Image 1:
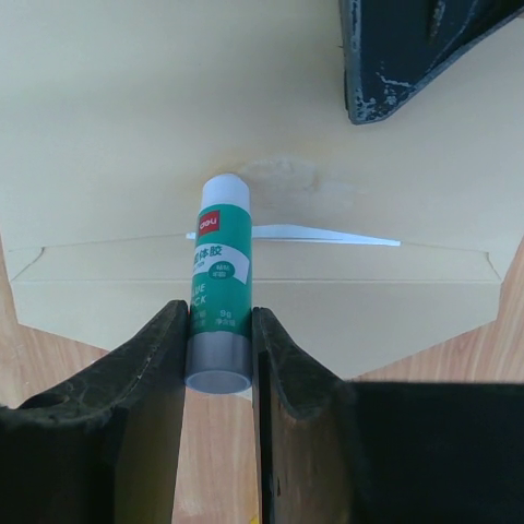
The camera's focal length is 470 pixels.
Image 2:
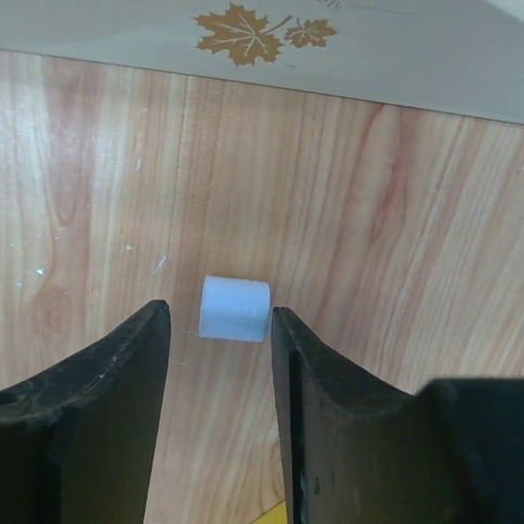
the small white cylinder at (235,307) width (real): 0.021m
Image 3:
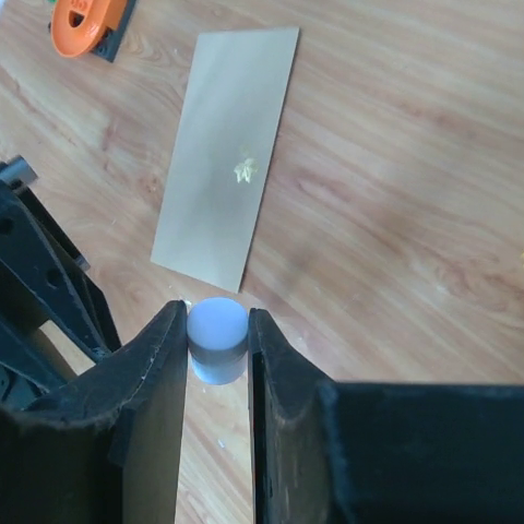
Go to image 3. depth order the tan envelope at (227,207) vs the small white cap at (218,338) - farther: the tan envelope
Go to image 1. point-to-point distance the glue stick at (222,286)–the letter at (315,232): 0.069m
